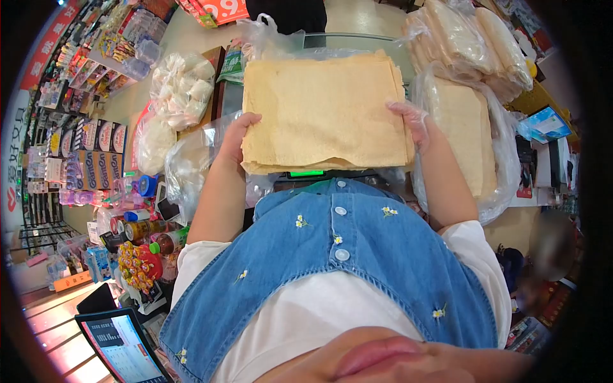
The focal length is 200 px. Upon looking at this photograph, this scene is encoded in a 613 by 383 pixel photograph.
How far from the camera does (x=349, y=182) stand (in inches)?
16.61

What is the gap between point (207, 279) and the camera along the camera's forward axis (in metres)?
0.210

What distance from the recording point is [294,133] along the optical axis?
1.276 ft

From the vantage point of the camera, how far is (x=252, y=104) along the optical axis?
0.369 meters

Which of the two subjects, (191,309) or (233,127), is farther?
(233,127)

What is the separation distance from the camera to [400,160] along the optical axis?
1.201ft

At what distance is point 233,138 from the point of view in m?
0.341

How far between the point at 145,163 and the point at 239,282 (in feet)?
2.086

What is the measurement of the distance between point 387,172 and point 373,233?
0.292 metres

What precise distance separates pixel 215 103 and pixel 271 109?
0.339 m

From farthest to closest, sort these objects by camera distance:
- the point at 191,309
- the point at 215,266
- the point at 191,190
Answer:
the point at 191,190 > the point at 215,266 > the point at 191,309

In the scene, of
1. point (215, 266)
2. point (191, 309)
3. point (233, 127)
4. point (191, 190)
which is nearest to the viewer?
point (191, 309)

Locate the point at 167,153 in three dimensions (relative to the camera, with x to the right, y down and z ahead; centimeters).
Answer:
(-46.7, -12.6, 59.6)

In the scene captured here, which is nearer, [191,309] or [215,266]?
[191,309]

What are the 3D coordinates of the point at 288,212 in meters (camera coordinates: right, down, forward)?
(-0.009, 0.034, 0.271)

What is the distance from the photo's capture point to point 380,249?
215 mm

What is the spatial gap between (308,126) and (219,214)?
0.821ft

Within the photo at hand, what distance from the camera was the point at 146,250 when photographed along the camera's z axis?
44.4cm

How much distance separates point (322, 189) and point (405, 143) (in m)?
0.210

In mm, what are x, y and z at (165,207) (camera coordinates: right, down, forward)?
(-534, 81, 677)

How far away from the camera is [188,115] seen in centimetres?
52.0

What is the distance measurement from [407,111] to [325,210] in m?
0.253
